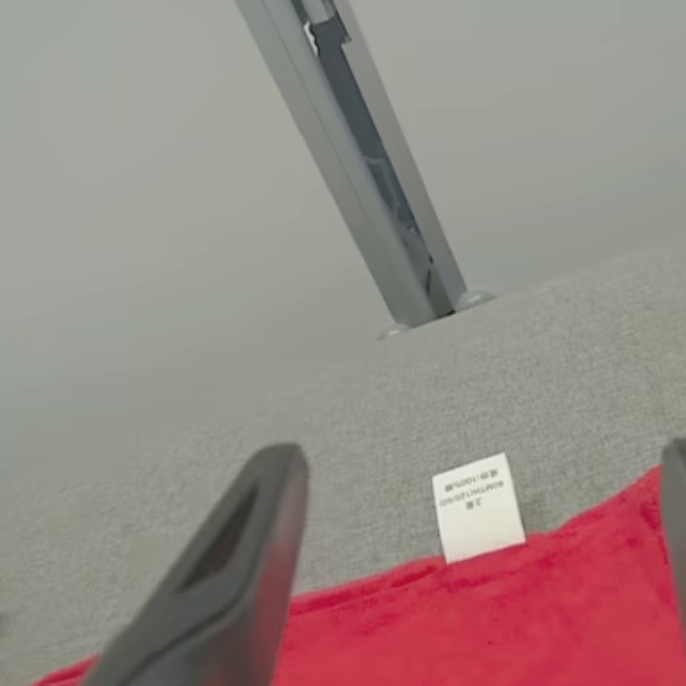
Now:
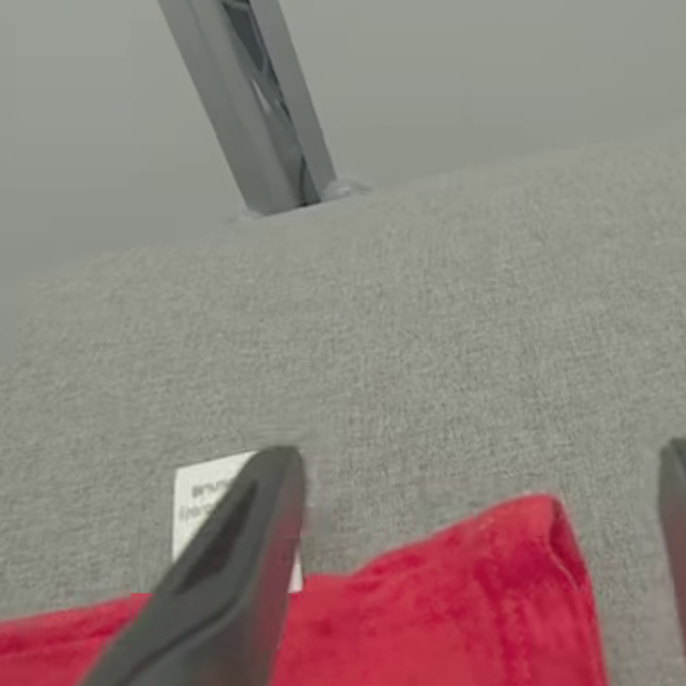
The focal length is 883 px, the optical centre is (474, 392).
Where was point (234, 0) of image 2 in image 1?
[376, 158]
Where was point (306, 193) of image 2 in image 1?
[442, 305]
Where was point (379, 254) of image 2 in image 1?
[530, 335]
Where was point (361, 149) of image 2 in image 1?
[486, 263]
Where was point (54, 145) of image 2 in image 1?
[239, 290]
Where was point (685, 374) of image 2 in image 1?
out of view
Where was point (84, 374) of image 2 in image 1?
[330, 442]
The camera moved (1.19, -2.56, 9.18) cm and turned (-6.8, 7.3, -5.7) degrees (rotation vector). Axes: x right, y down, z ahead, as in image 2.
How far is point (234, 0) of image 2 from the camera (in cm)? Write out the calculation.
Same point in image 1: (376, 158)
Lens distortion: small
With the camera's turn undone = (376, 158) rotated by (6.8, -7.3, 5.7) degrees = (284, 20)
Disparity in x = 284 - 234 = 50 px
Pixels from centre = 284 - 474 = -190 px
Depth = (focal length * move right - pixels from centre * move ahead) / disparity = (883 * 1.19 - (-190) * 9.18) / 50 = (1050.77 - (-1744.2)) / 50 = 2794.97 / 50 = 55.9 cm
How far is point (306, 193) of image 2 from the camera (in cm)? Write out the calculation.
Same point in image 1: (442, 305)
Lens distortion: small
With the camera's turn undone = (442, 305) rotated by (6.8, -7.3, 5.7) degrees = (341, 187)
Disparity in x = 341 - 306 = 35 px
Pixels from centre = 341 - 474 = -133 px
Depth = (focal length * move right - pixels from centre * move ahead) / disparity = (883 * 1.19 - (-133) * 9.18) / 35 = (1050.77 - (-1220.94)) / 35 = 2271.71 / 35 = 64.9 cm
